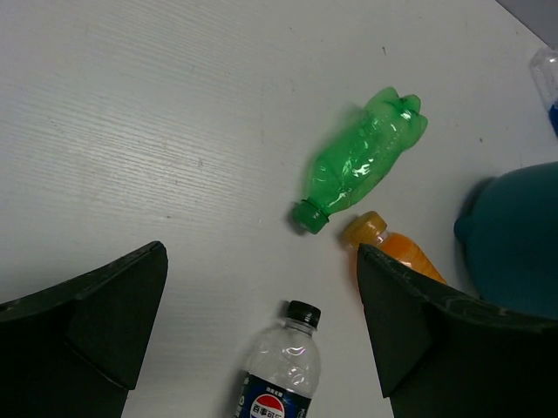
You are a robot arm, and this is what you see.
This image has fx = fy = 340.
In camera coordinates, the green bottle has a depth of 31.2 centimeters.
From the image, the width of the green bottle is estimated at 5.8 centimeters.
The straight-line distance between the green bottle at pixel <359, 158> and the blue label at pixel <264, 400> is 21.7 centimeters.
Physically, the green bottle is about 16.3 centimeters in length.
